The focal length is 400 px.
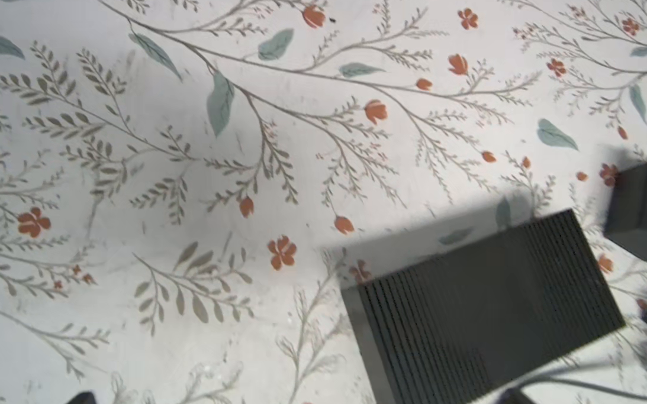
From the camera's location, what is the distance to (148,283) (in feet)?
0.660

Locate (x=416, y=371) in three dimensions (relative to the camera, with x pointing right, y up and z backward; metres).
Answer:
(0.043, -0.075, -0.197)

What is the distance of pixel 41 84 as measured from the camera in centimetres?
21.0

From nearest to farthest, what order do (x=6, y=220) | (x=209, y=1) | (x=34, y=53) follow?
(x=6, y=220)
(x=34, y=53)
(x=209, y=1)

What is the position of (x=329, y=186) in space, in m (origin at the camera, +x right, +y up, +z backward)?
(0.003, 0.009, -0.238)

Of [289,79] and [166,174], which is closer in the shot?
[166,174]

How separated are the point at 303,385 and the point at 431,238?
0.108 m

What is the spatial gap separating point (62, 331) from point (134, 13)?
0.175m

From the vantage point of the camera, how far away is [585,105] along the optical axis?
30.3 centimetres

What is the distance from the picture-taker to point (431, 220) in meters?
0.249

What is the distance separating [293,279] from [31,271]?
13.2 centimetres

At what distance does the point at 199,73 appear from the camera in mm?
236

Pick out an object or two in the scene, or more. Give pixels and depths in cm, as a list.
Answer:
- switch (485,316): 21.3 cm

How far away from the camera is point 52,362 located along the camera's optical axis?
18.3cm

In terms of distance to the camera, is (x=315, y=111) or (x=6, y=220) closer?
(x=6, y=220)

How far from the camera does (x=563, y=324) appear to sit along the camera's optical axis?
8.76 inches

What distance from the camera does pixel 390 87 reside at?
0.266m

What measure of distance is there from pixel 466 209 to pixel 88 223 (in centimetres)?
21.9
